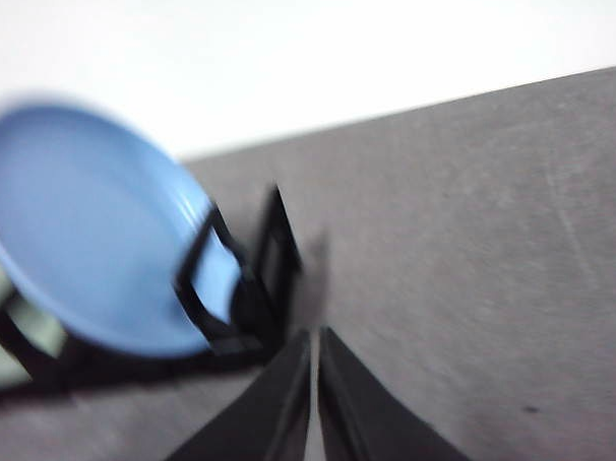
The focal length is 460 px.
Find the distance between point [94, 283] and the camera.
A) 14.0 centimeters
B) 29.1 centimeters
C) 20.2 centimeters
B
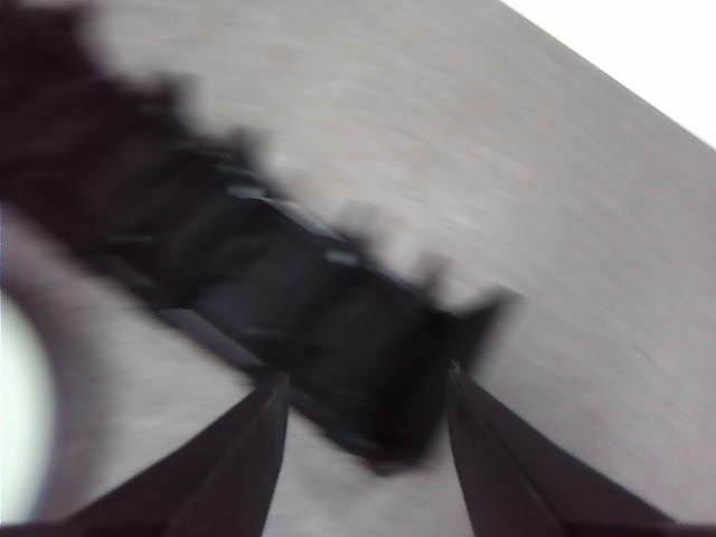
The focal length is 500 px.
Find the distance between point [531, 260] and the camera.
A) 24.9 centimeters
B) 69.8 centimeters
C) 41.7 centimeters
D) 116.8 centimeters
C
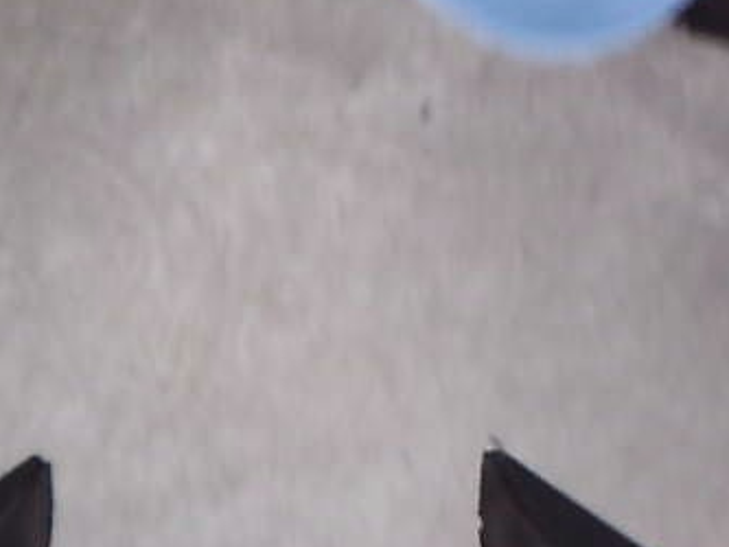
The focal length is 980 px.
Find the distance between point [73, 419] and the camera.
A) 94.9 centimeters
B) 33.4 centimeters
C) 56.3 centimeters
B
